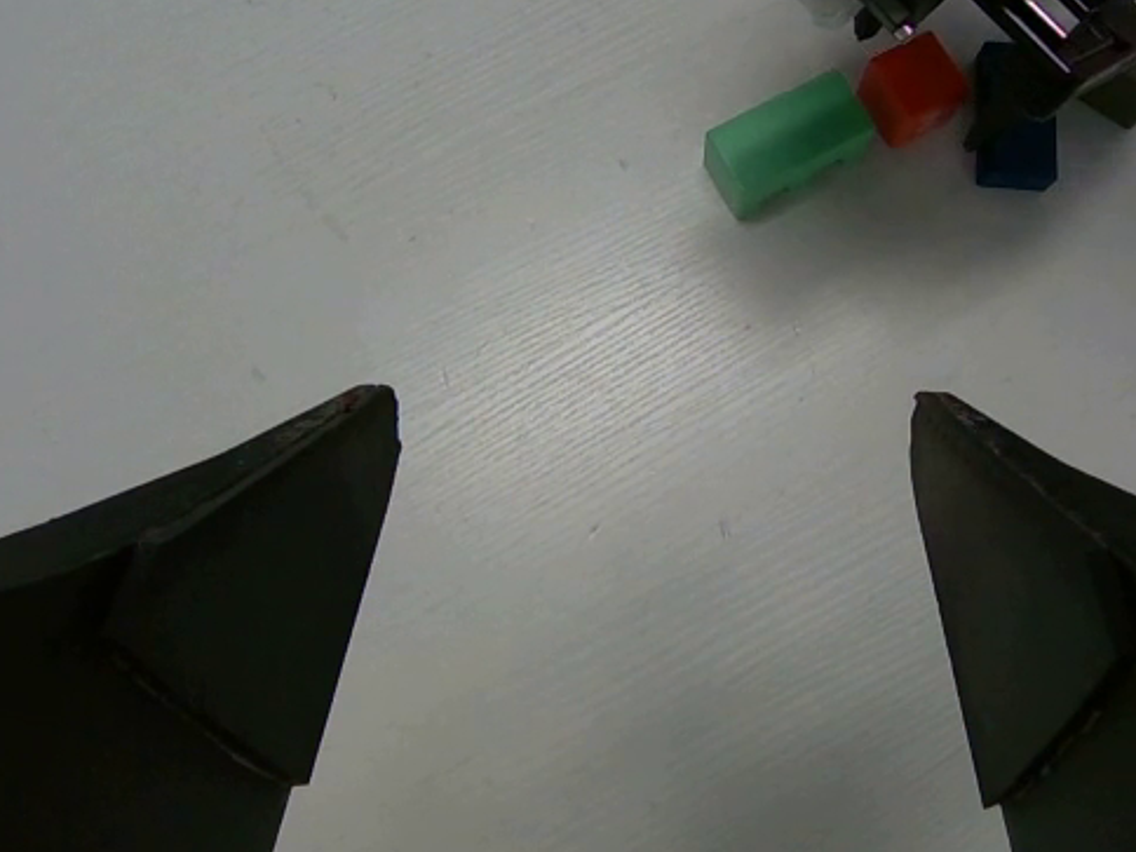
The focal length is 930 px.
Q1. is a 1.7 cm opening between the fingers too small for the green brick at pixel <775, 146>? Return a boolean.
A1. True

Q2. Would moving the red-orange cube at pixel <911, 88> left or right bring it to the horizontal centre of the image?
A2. Left.

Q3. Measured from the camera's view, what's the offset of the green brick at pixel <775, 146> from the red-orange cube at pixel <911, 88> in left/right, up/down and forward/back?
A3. Left: 5.4 cm; down: 2.4 cm; back: 0.8 cm.

